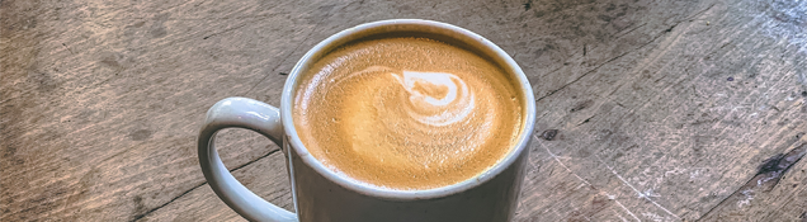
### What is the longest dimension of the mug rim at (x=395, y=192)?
about 8.5 cm

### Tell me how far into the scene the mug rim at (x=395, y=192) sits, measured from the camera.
about 26.1 cm

